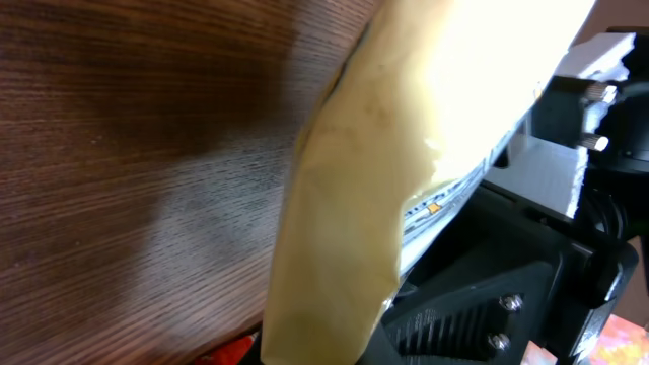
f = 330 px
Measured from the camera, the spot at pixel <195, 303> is 18 cm away.
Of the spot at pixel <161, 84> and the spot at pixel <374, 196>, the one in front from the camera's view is the spot at pixel <374, 196>.
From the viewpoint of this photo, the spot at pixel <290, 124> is 19 cm away.
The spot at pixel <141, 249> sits 14 cm from the camera.
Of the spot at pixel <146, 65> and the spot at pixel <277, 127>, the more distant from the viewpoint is the spot at pixel <277, 127>.
